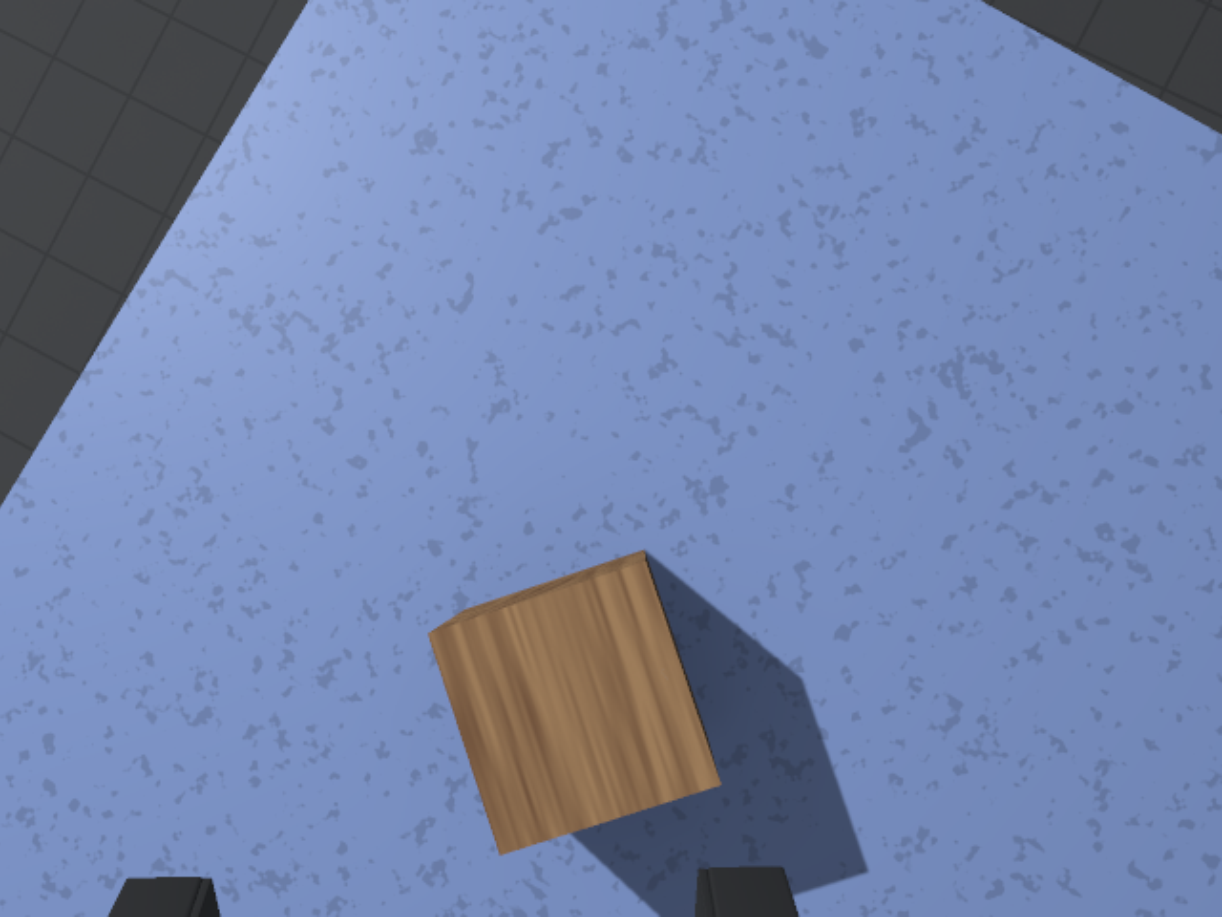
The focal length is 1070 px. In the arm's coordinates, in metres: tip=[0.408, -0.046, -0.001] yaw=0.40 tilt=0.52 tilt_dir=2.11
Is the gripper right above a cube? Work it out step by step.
Cube: at (573, 703)
Where the gripper would land: (532, 744)
Error right in the image ≈ 0.008 m
Error up in the image ≈ 0.008 m
Image right, in the arm's axes = (cos(yaw), sin(yaw)) = (cos(0.40), sin(0.40)) = (0.921, 0.389)
Image up, in the arm's axes = (-sin(yaw), cos(yaw)) = (-0.389, 0.921)
Move = error right × image right + error up × image up = 0.008 × (0.921, 0.389) + 0.008 × (-0.389, 0.921) = (0.004, 0.010) m
New position = tip + move = (0.408, -0.046) + (0.004, 0.010) = (0.412, -0.036) m
Distance to move = √(0.004² + 0.010²) = 0.011 m
Lined up (within 0.02 m)? 0.011 < 0.02, so yes
